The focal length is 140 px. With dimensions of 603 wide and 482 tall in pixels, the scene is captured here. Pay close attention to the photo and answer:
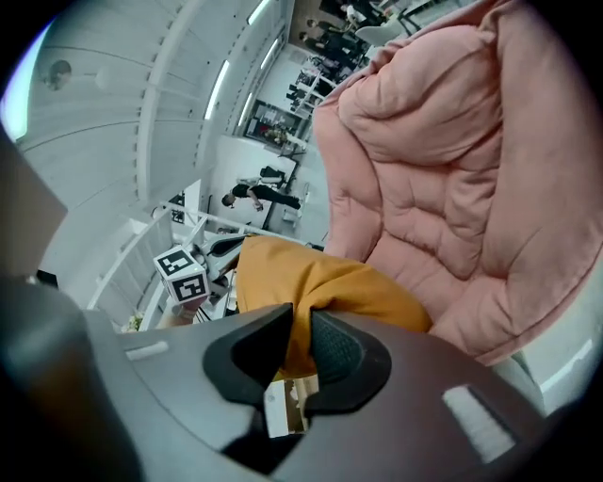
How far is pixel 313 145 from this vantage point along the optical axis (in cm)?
352.2

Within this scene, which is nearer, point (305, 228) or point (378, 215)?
point (378, 215)

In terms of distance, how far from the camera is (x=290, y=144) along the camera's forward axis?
4098mm

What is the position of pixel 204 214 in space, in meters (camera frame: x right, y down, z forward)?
(-1.038, -0.236, 1.354)

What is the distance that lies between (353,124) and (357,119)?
26 millimetres

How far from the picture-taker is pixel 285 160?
4.268 m

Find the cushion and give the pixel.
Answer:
(320, 283)

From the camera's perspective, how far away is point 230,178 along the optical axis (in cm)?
421.9

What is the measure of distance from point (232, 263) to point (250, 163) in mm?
4758

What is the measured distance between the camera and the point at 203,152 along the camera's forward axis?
294.2 cm

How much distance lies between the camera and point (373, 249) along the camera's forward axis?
554 mm

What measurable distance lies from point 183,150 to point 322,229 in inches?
132.54

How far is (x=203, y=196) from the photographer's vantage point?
3.958m

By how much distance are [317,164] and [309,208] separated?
3.568ft

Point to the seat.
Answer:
[451,160]

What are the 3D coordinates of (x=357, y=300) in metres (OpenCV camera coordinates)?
(0.044, 0.050, 0.101)

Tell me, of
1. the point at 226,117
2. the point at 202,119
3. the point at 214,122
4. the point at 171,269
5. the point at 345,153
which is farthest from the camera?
the point at 226,117

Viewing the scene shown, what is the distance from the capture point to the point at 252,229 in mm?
1528

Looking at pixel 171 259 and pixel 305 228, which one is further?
pixel 305 228
